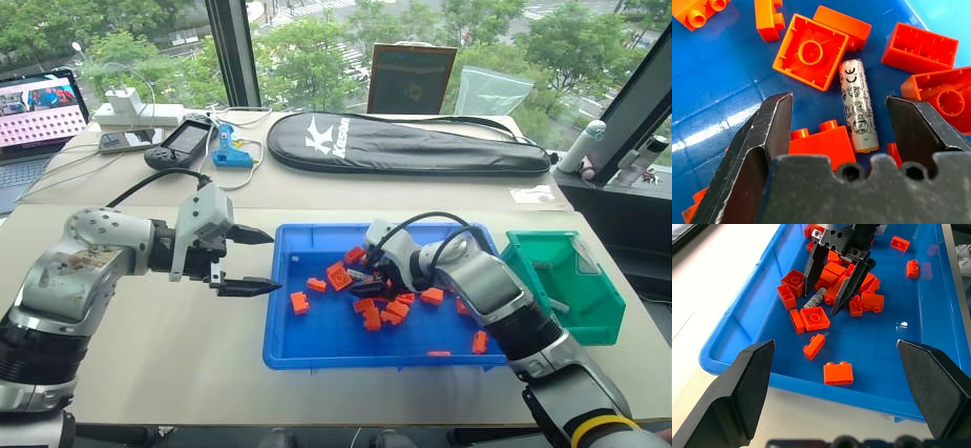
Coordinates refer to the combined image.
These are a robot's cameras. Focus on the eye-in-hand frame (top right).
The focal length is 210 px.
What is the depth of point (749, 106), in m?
0.135
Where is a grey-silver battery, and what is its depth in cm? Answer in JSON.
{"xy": [859, 105], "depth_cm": 12.2}
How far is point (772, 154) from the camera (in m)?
0.066
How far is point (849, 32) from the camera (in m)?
0.125
